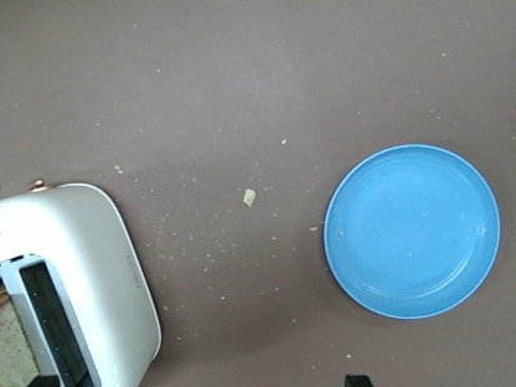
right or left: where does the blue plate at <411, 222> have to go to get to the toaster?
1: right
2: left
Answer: 2
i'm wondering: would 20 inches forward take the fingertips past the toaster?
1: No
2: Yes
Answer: 2
